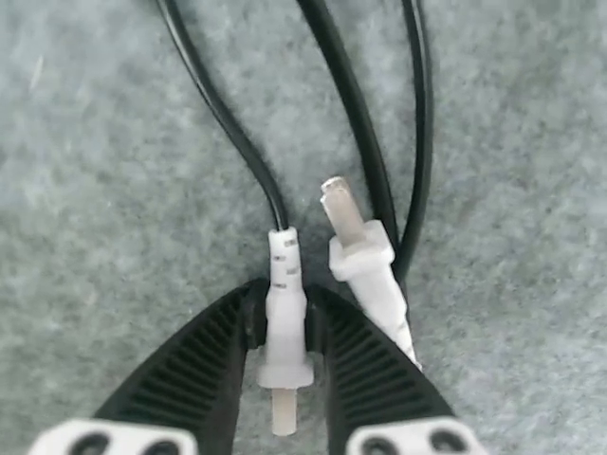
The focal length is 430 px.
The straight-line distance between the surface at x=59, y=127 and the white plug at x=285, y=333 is 71 mm.
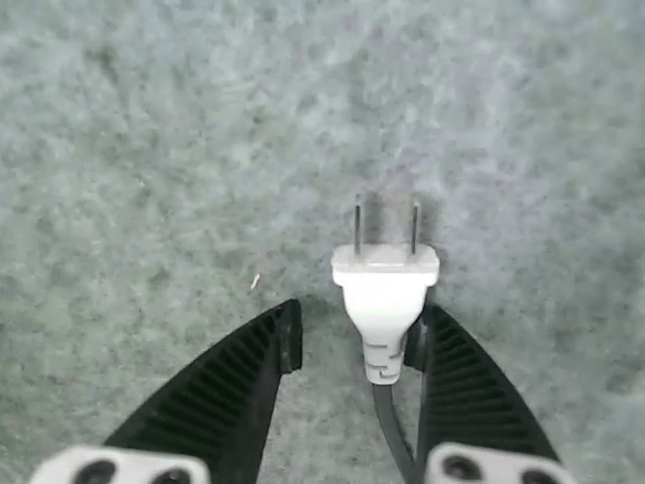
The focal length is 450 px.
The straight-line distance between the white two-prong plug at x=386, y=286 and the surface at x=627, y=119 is 61 mm.
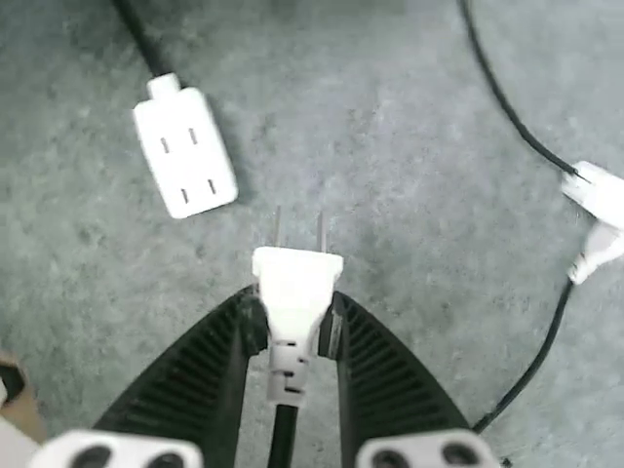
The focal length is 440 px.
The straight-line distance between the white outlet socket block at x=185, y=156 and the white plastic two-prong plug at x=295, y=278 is 92 mm.
